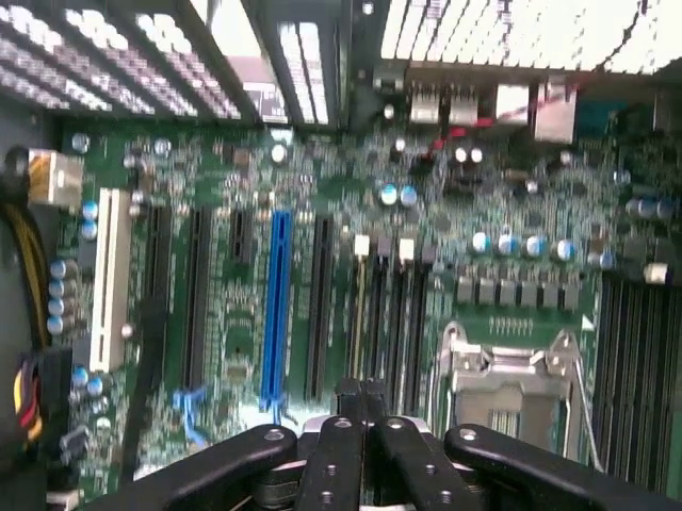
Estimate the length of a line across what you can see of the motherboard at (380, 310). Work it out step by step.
True size ≈ 27.2 cm
Edges: (51, 309), (598, 311)
Size in the image = √((598 − 51)² + (311 − 309)²) = 547 px
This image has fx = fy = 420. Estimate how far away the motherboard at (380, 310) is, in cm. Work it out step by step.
Distance from the camera = focal length × true size / size in the image = 420 × 27.2 / 547 = 20.9 cm
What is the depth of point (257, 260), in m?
0.211
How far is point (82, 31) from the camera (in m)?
0.125
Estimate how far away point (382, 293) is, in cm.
20.7
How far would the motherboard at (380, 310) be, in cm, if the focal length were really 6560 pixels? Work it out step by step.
Distance from the camera = focal length × true size / size in the image = 6560 × 27.2 / 547 = 326.2 cm
